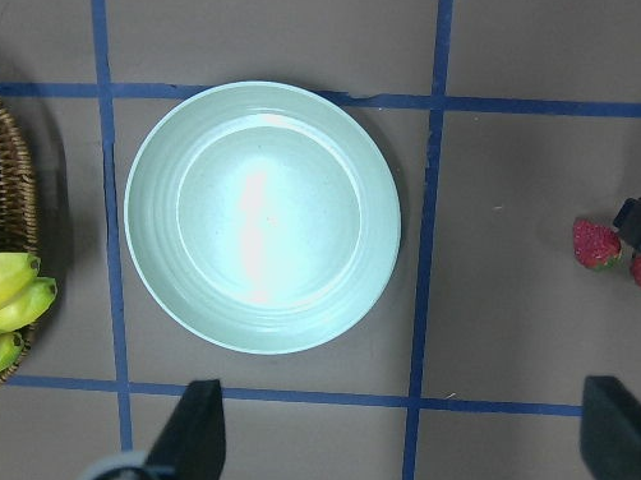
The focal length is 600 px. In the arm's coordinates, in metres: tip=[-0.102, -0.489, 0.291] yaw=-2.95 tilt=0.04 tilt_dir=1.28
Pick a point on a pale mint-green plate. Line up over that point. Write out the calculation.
Pale mint-green plate: at (262, 206)
Where the gripper would land: (389, 210)
Error right in the image: about -0.092 m
Error up in the image: about 0.003 m
Image right, in the arm's axes = (cos(yaw), sin(yaw)) = (cos(-2.95), sin(-2.95)) = (-0.982, -0.190)
Image up, in the arm's axes = (-sin(yaw), cos(yaw)) = (0.190, -0.982)
Move = error right * image right + error up * image up = -0.092 * (-0.982, -0.190) + 0.003 * (0.190, -0.982) = (0.091, 0.015) m
Target = tip + move = (-0.102, -0.489) + (0.091, 0.015) = (-0.011, -0.474) m
Distance to move = sqrt(0.091^2 + 0.015^2) = 0.092 m
Lined up before moving (within 0.02 m)? 0.092 >= 0.02, so no
